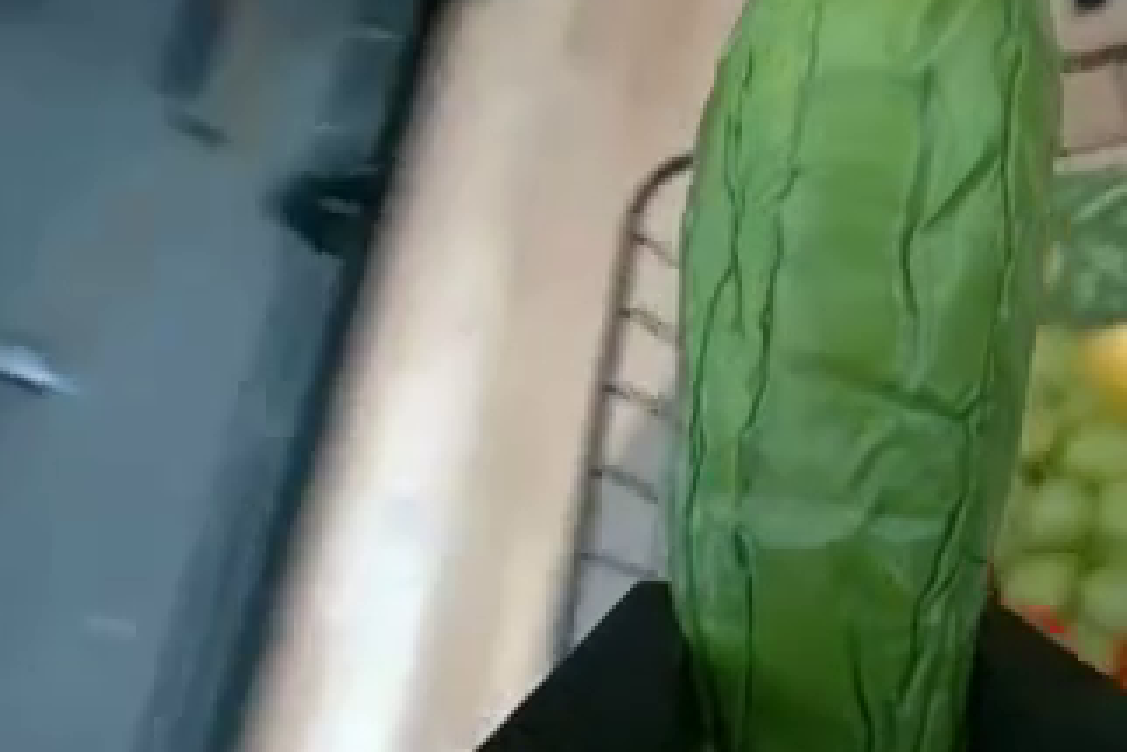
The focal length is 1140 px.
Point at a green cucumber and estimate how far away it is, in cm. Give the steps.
Position in the image: (855, 348)
Edges: (671, 469), (1002, 495)
Span in the image = √((1002 - 671)² + (495 - 469)²) = 332 px
True span ≈ 2.5 cm
Distance from the camera = focal length × true span / span in the image = 1140 × 2.5 / 332 = 8.6 cm
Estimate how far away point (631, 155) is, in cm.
64.4
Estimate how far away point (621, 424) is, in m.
0.560
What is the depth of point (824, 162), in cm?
8.0
